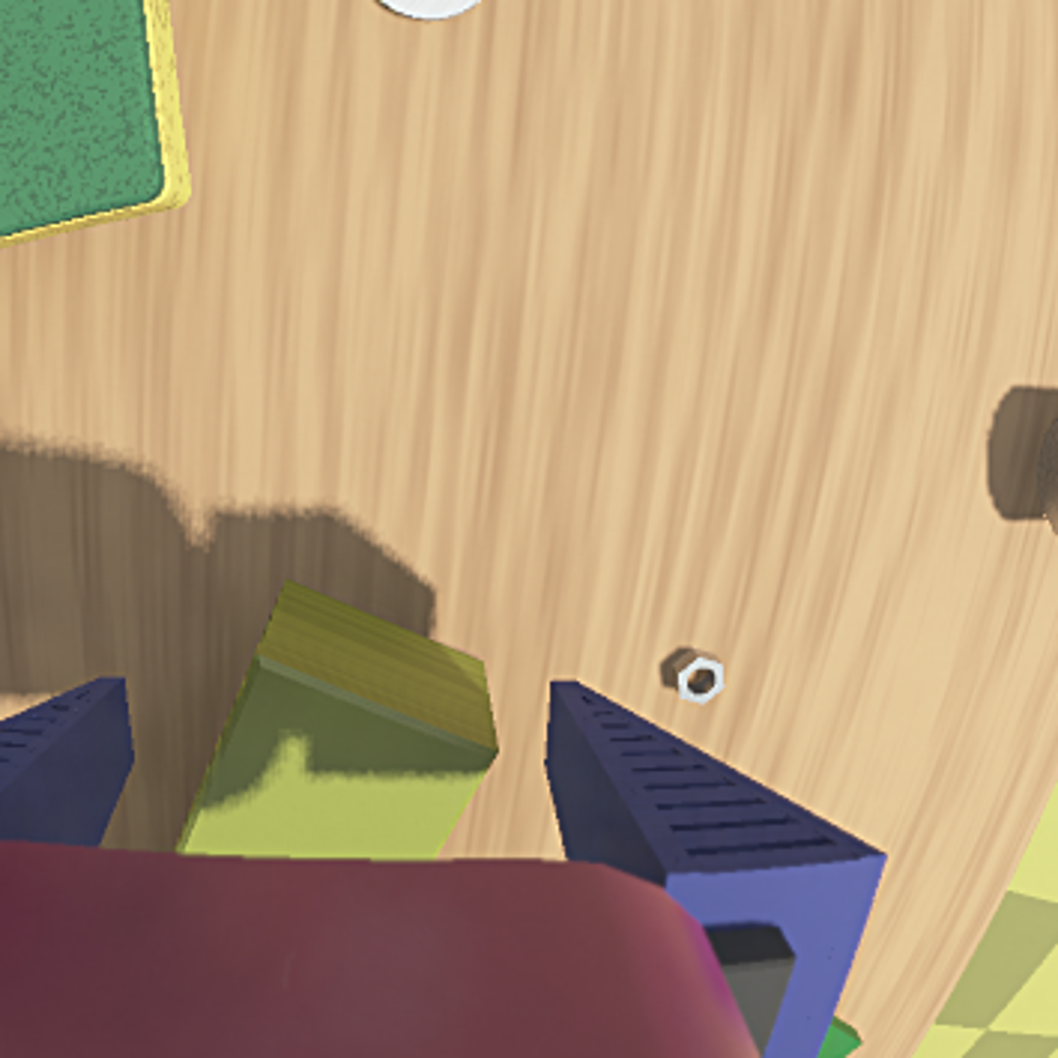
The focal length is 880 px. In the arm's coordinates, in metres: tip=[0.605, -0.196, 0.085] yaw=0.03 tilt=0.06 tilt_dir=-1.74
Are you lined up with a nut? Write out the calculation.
Nut: pixel (706, 682)
Spot straight below the gripper: (349, 632)
Gap right in the image ≈ 0.074 m
Gap up in the image ≈ -0.010 m
Image right, in the arm's axes = (cos(yaw), sin(yaw)) = (cos(0.03), sin(0.03)) = (1.000, 0.030)
Image up, in the arm's axes = (-sin(yaw), cos(yaw)) = (-0.030, 1.000)
Move = gap right × image right + gap up × image up = 0.074 × (1.000, 0.030) + (-0.010) × (-0.030, 1.000) = (0.074, -0.008) m
Goal = tip + move = (0.605, -0.196) + (0.074, -0.008) = (0.679, -0.204) m
Distance to move = √(0.074² + (-0.008)²) = 0.074 m
Lined up (within 0.02 m)? 0.074 ≥ 0.02, so no
